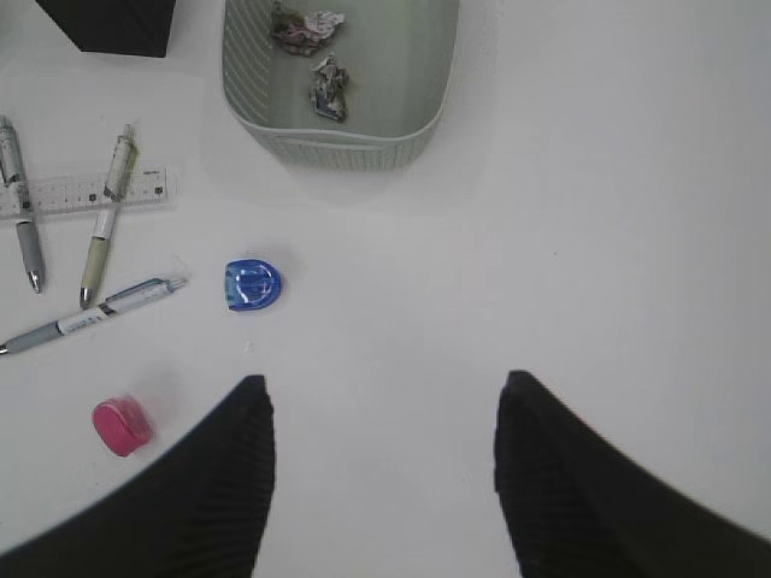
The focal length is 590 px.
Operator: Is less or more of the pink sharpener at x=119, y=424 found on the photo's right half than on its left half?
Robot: less
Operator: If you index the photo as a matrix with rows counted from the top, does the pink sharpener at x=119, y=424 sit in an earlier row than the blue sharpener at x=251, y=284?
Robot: no
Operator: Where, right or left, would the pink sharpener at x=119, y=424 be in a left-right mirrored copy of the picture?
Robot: right
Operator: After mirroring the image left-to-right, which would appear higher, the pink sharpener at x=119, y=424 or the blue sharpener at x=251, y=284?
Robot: the blue sharpener
